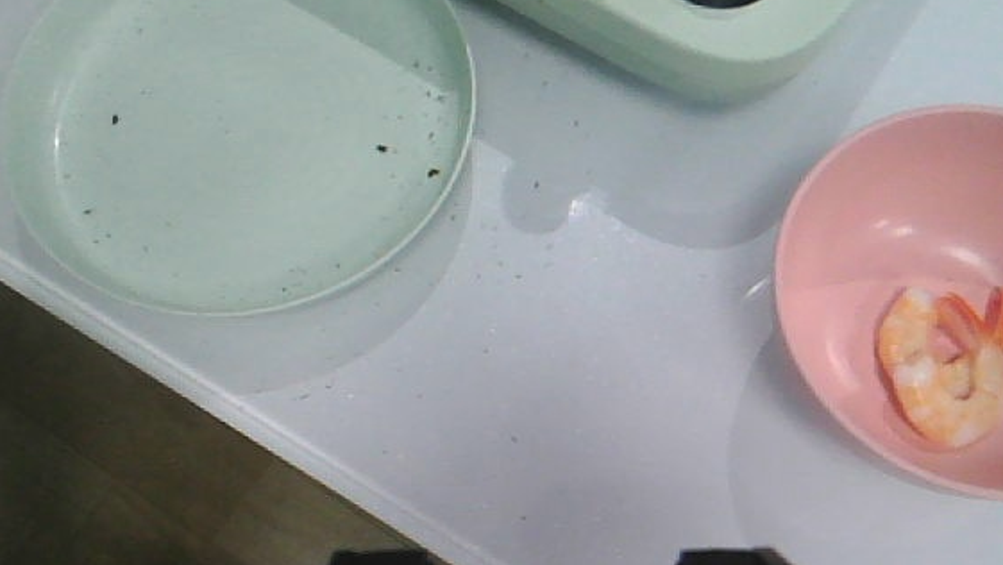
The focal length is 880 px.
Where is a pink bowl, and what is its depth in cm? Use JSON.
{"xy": [959, 199], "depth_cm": 32.6}
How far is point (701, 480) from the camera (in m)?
0.32
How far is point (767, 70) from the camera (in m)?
0.32
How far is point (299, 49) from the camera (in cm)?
37.6
